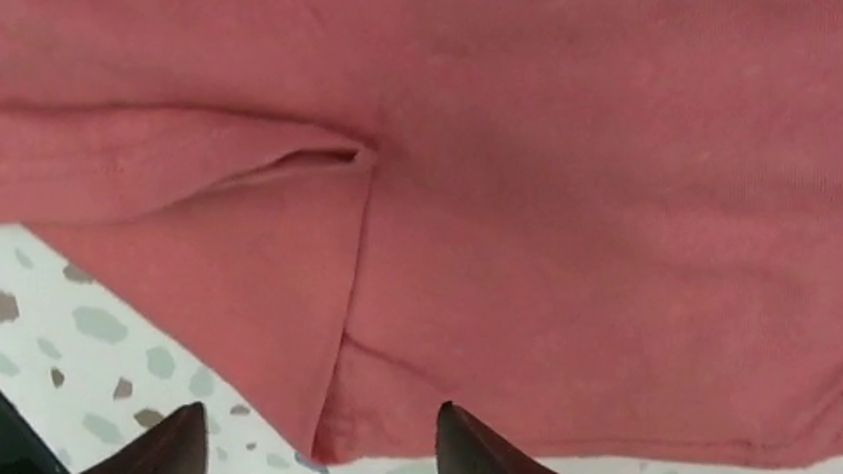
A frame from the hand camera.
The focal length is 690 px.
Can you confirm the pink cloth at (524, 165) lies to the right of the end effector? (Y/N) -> Y
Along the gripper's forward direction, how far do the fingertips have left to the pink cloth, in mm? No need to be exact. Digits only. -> 73
